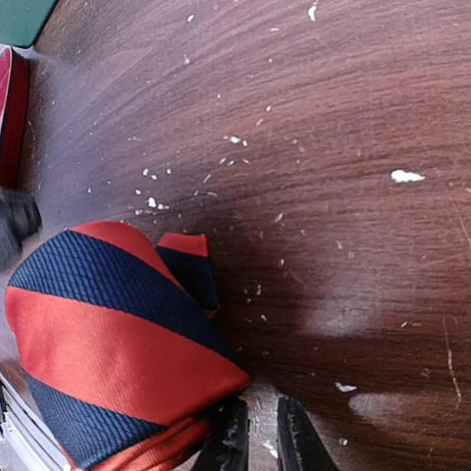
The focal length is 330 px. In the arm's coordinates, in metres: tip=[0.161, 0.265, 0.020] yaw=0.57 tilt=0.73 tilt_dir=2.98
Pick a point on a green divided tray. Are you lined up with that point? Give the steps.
Green divided tray: pixel (4, 22)
Spot straight below the gripper: (262, 412)
Gap right in the picture ~ -0.293 m
Gap up in the picture ~ 0.297 m
Picture right, in the arm's axes = (cos(yaw), sin(yaw)) = (cos(0.57), sin(0.57)) = (0.842, 0.540)
Picture up, in the arm's axes = (-sin(yaw), cos(yaw)) = (-0.540, 0.842)
Move = gap right * picture right + gap up * picture up = -0.293 * (0.842, 0.540) + 0.297 * (-0.540, 0.842) = (-0.407, 0.092) m
Goal = tip + move = (0.161, 0.265) + (-0.407, 0.092) = (-0.246, 0.357) m
Length of the move = sqrt((-0.407)**2 + 0.092**2) = 0.417 m
Lined up (within 0.02 m)? 0.417 >= 0.02, so no
